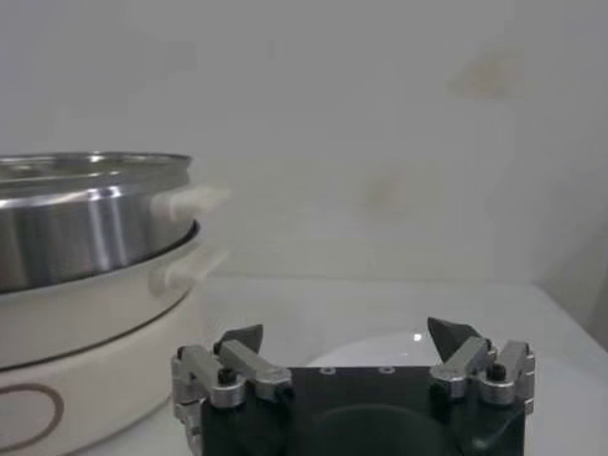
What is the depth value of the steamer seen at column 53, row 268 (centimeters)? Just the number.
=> 30
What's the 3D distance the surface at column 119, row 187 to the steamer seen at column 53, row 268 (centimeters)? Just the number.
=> 7
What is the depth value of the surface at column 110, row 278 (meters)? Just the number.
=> 0.32
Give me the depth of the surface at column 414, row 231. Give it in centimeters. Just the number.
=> 66
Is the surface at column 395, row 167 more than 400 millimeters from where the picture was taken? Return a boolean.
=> True
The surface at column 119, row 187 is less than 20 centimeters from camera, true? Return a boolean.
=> False
